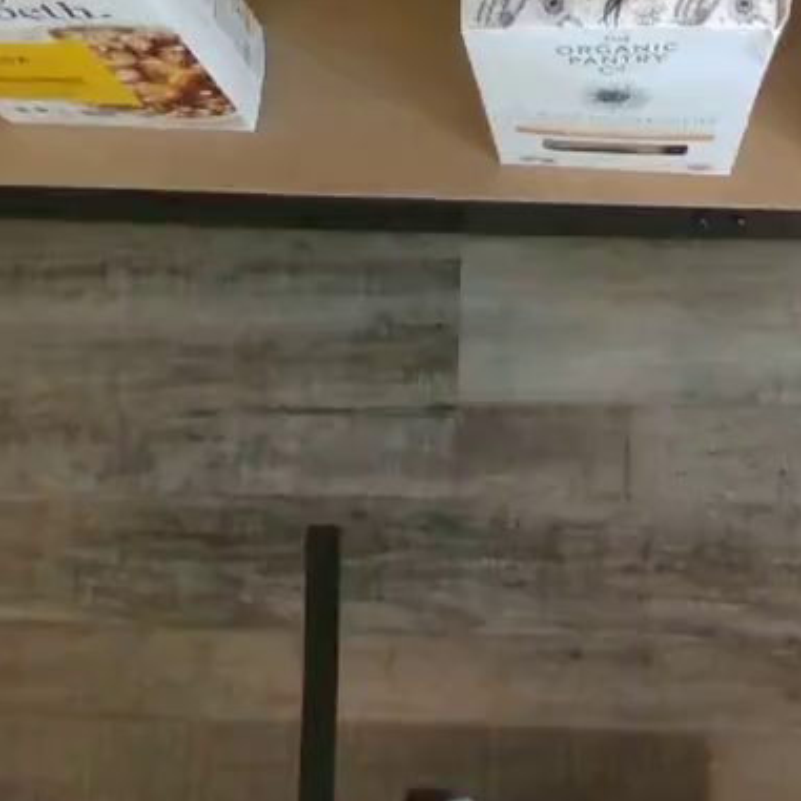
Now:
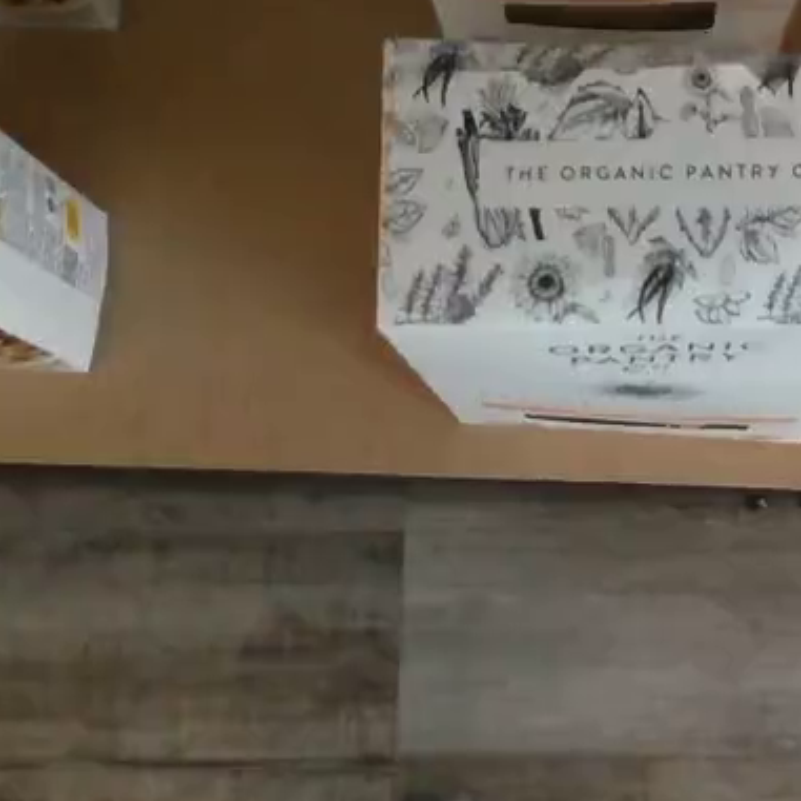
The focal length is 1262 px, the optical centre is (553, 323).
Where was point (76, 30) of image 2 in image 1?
out of view
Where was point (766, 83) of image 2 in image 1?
out of view
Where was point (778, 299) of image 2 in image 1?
[680, 10]
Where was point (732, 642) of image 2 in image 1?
[688, 331]
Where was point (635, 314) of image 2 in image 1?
[602, 20]
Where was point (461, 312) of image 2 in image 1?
[507, 20]
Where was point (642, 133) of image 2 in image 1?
out of view
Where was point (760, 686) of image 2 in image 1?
[706, 359]
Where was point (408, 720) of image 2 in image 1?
[465, 381]
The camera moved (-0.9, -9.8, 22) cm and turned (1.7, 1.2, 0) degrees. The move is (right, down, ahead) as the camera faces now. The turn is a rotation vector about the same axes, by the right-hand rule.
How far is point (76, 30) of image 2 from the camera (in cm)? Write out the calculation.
Match in image 1: out of view, so can't triangulate
Depth ≈ 47.2 cm
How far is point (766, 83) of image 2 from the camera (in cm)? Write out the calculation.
Match in image 1: out of view, so can't triangulate
Depth ≈ 26.1 cm
